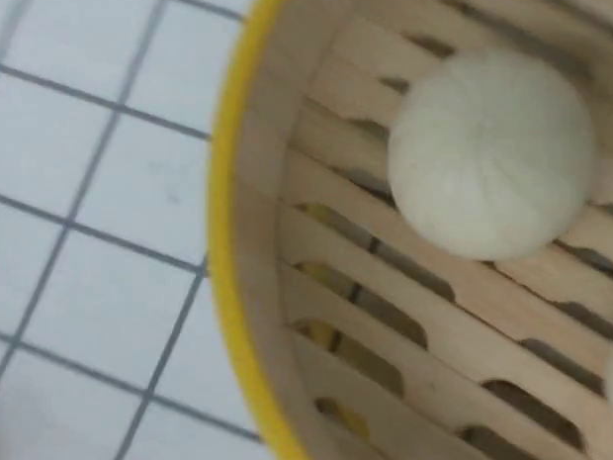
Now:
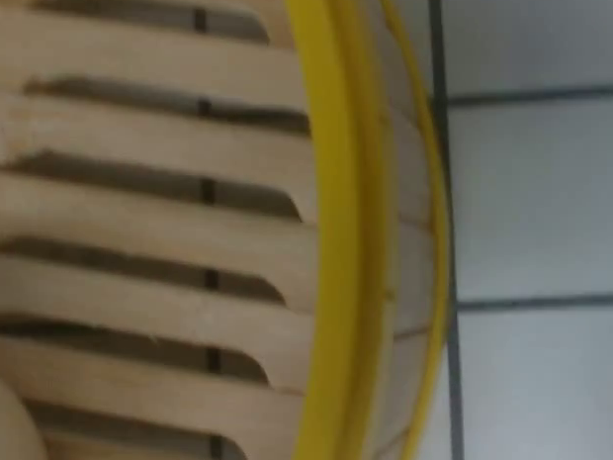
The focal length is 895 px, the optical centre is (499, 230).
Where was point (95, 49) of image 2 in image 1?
out of view
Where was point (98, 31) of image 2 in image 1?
out of view
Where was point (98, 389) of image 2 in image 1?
out of view
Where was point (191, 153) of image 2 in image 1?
out of view
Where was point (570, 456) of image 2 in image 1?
out of view
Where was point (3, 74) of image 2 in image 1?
out of view
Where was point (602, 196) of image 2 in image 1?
out of view
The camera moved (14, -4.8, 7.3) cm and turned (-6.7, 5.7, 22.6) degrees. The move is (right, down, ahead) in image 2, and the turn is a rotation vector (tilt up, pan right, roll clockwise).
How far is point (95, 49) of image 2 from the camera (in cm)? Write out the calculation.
Match in image 1: out of view, so can't triangulate
Estimated depth ≈ 16.3 cm
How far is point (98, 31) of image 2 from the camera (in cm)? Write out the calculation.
Match in image 1: out of view, so can't triangulate
Estimated depth ≈ 16.3 cm
